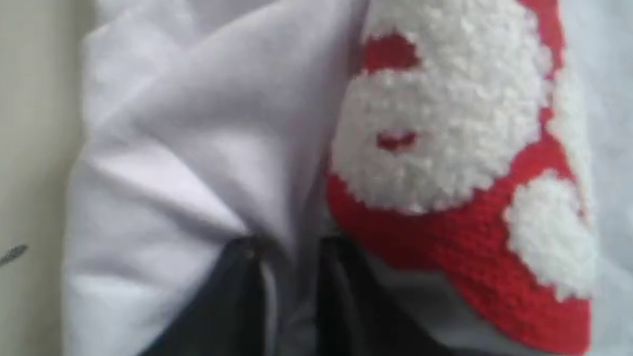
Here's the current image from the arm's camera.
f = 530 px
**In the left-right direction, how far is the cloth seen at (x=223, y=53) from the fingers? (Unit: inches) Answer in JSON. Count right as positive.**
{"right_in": -0.6}

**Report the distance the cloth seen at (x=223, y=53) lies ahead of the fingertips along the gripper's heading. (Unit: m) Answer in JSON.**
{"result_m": 0.013}

